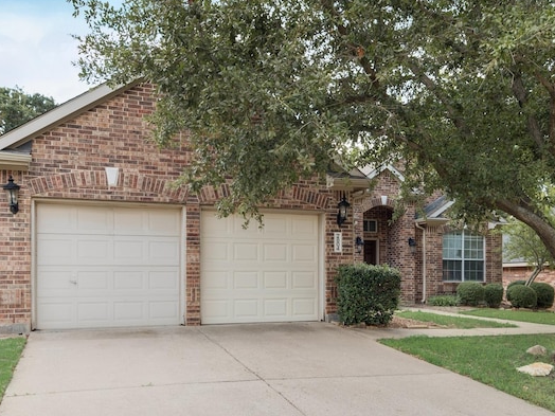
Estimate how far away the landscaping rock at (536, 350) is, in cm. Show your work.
Edge pixels: (526, 350), (547, 350)
Physical size ≈ 31.4 cm
Size in pixels = 547 - 526 = 21 px
Focal length ≈ 510 px
Distance from the camera = focal length × physical size / size in pixels = 510 × 31.4 / 21 = 762.6 cm
